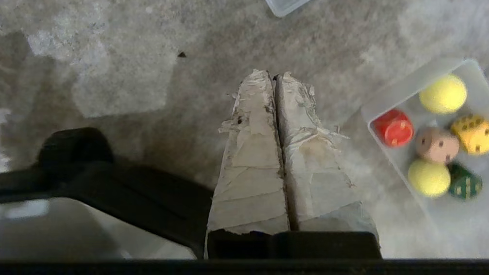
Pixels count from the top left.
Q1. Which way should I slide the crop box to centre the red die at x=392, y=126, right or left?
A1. right

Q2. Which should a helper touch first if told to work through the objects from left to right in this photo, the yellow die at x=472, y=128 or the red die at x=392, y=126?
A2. the red die

